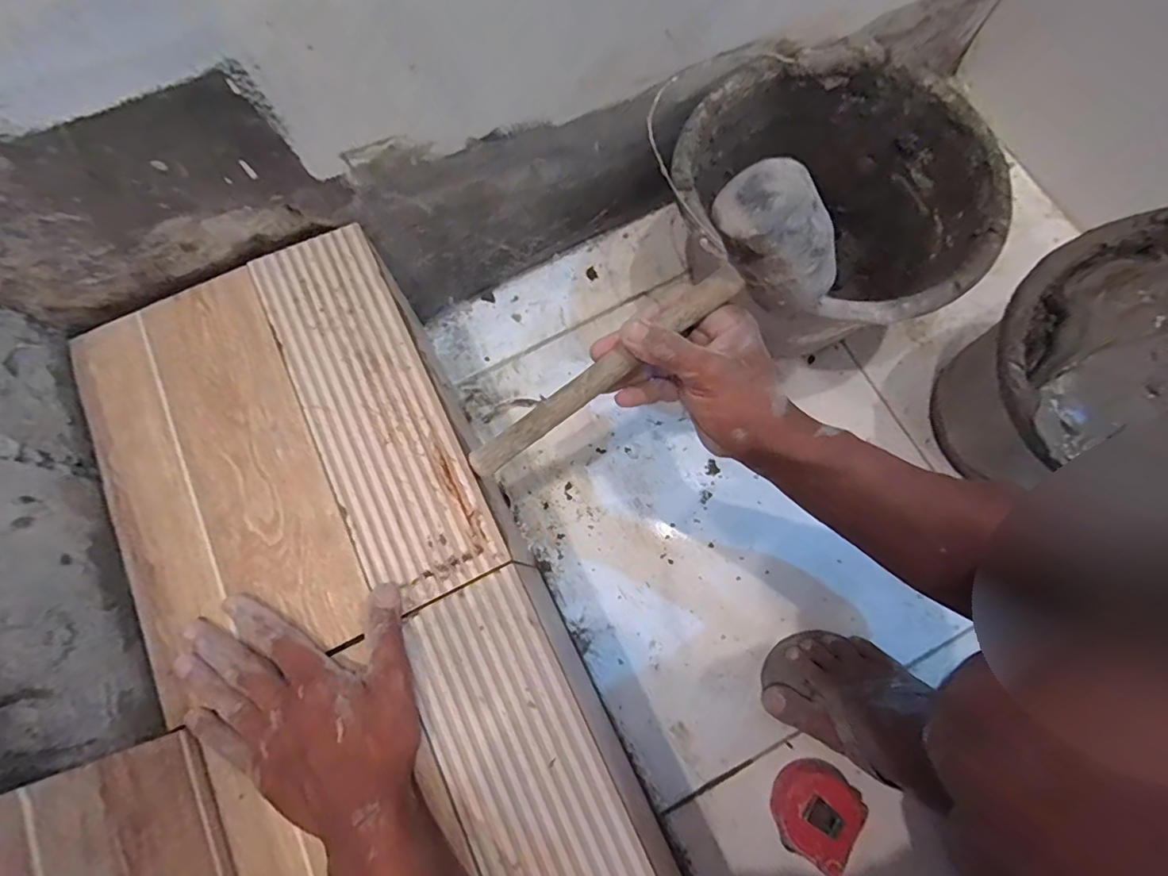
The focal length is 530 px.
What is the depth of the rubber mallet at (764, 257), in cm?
36.7
